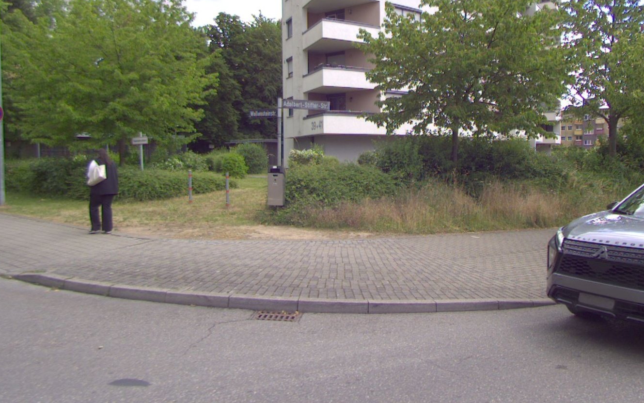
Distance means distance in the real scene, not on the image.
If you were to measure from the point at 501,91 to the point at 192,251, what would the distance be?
27.8 feet

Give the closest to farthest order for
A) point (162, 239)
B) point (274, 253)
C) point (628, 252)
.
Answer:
point (628, 252), point (274, 253), point (162, 239)

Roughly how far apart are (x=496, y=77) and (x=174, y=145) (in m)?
11.4

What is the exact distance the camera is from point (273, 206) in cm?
1065

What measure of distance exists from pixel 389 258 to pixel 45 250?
575 centimetres

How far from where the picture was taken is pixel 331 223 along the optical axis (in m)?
10.0

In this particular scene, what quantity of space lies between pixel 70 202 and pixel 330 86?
1991cm

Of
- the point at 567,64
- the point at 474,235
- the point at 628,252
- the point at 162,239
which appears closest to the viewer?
the point at 628,252

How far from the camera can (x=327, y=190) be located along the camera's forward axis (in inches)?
425

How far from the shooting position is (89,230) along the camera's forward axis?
31.8ft

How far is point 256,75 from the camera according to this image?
60988 millimetres

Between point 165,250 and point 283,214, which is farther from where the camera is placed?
point 283,214

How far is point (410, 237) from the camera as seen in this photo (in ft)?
30.2

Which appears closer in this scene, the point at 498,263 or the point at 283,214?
the point at 498,263

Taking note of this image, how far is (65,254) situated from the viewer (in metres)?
8.08

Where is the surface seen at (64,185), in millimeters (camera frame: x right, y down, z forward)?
(-8062, -497, 15621)

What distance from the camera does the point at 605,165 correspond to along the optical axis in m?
15.7

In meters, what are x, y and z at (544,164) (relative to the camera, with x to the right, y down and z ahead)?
(6.68, -1.07, 13.83)

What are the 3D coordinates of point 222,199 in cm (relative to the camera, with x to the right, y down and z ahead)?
(-274, -7, 1354)

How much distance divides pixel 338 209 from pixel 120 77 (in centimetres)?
855

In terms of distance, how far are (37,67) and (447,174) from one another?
40.5ft

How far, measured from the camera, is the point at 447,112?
1220cm

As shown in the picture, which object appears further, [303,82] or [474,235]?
[303,82]
